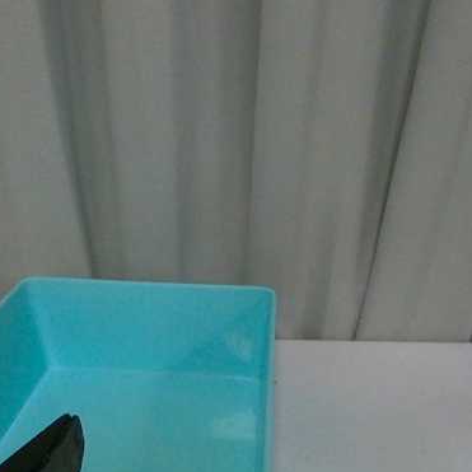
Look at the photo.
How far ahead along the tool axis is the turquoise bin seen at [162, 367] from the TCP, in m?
0.342
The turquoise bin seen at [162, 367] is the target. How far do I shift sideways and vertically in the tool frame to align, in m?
left: 0.081 and down: 0.238
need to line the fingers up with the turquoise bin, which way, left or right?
left
